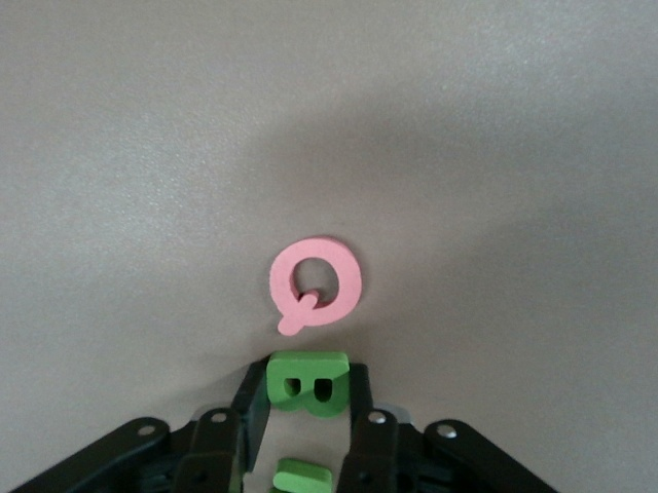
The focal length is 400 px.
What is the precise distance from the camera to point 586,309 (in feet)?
0.505

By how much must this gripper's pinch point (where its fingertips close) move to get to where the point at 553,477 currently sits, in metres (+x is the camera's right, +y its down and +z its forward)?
(0.105, 0.034, 0.004)

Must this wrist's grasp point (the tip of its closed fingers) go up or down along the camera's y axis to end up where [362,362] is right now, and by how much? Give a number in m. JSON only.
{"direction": "up", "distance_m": 0.018}

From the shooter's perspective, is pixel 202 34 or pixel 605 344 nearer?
pixel 202 34

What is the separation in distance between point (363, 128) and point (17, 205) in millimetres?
128

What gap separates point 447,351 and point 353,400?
0.154 ft

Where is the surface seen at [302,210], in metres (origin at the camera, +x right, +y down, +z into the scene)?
(-0.011, -0.015, 0.145)

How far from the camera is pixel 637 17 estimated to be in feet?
0.439

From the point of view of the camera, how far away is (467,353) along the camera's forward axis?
0.157m

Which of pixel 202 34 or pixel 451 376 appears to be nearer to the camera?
pixel 202 34

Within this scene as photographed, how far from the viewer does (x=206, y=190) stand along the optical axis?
0.143m

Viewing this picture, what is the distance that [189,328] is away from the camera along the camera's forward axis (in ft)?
0.503

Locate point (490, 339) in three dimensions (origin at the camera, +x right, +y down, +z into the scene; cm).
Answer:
(6.2, 3.5, 15.6)

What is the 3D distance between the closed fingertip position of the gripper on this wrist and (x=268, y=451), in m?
0.026

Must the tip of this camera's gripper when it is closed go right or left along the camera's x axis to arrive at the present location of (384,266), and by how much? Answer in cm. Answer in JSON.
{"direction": "right", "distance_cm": 3.0}

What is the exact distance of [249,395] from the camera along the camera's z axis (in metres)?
0.134

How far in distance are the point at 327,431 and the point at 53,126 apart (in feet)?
0.504

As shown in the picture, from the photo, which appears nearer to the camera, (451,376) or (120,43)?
(120,43)

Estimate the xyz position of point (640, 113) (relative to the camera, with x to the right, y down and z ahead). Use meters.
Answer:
(0.109, -0.049, 0.140)

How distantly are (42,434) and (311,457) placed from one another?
11.0cm

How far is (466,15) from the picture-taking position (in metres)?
0.133

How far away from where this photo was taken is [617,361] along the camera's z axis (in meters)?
0.158

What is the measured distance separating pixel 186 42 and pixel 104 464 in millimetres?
128

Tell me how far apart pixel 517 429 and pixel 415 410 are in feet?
0.144

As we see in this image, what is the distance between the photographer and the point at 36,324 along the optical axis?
0.499 feet
